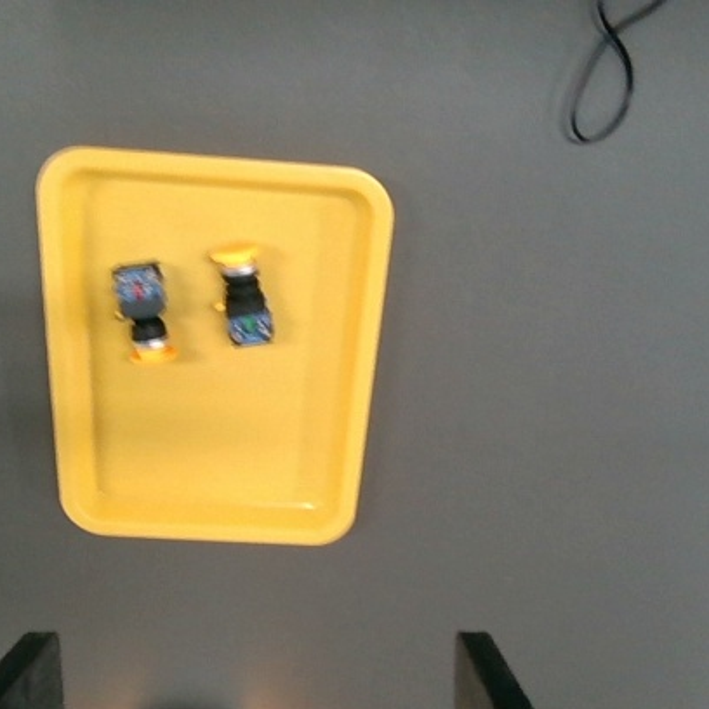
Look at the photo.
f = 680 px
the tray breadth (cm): 26.7
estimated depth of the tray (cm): 63.5
